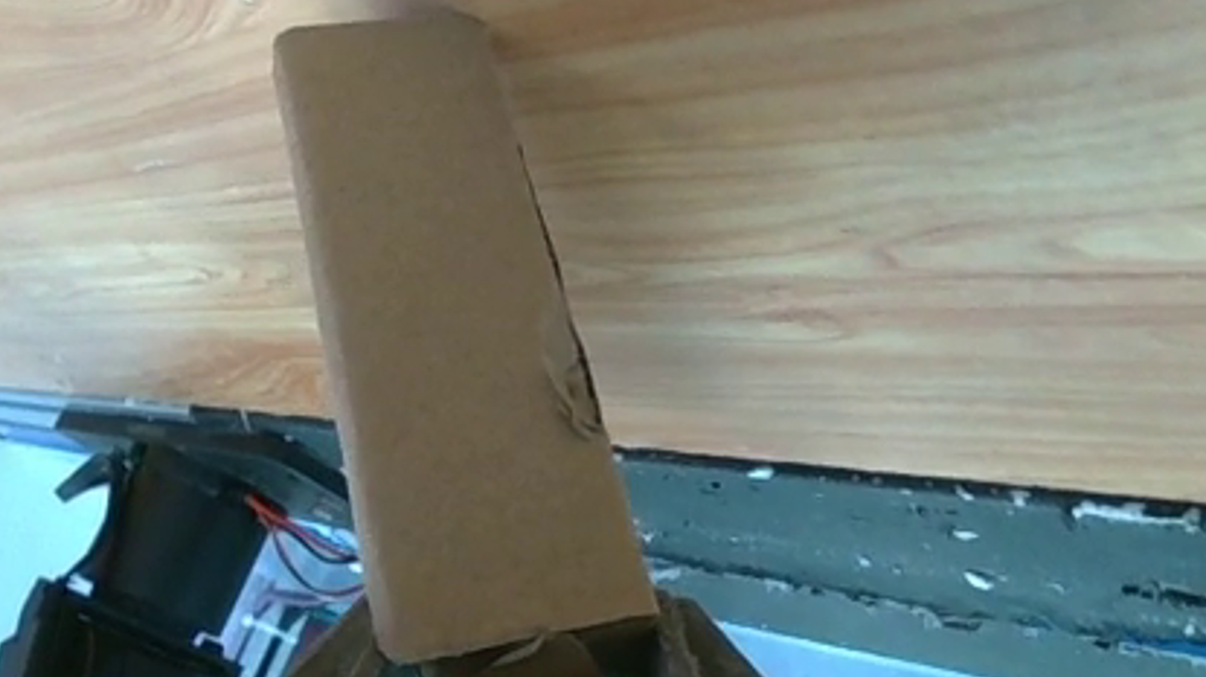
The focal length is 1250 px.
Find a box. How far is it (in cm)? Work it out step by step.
Location: (507, 576)
Edge pixels: (352, 507), (609, 443)
Size in the image = sqrt((609 - 352)^2 + (507 - 443)^2) = 265 px
Actual size ≈ 2.8 cm
Depth = focal length * actual size / size in the image = 1250 * 2.8 / 265 = 13.2 cm
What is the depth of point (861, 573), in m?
0.305
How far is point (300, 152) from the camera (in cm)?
14.5
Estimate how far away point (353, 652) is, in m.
0.117
